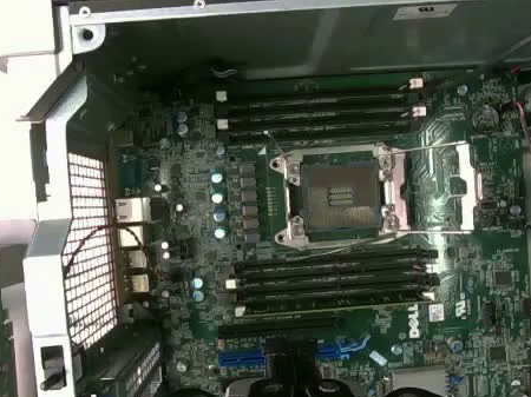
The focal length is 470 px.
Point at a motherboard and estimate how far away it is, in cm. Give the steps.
Location: (339, 211)
Edges: (124, 262), (525, 245)
Apparent size = √((525 - 124)² + (262 - 245)²) = 401 px
Real size ≈ 30.3 cm
Distance from the camera = focal length · real size / apparent size = 470 · 30.3 / 401 = 35.5 cm
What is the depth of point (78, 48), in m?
0.202
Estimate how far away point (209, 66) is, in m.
0.318
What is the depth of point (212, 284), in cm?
35.2
